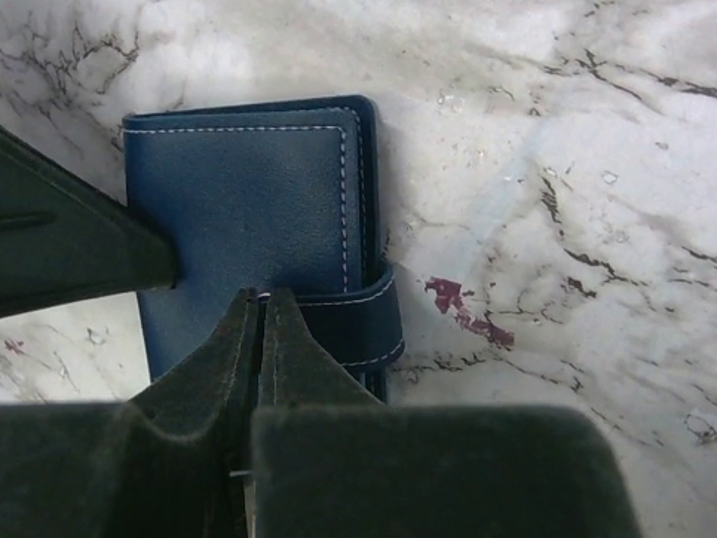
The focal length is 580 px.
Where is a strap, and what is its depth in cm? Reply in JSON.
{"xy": [355, 326], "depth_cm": 14.5}
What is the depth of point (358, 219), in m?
0.143
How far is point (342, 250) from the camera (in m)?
0.146
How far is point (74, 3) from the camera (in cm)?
19.7
